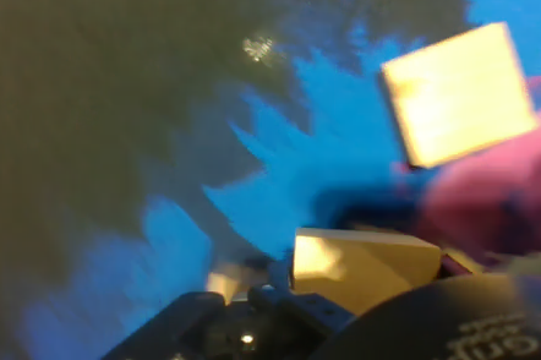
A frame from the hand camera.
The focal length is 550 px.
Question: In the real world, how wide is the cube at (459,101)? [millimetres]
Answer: 56 millimetres

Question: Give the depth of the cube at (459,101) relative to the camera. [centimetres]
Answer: 23.9 centimetres

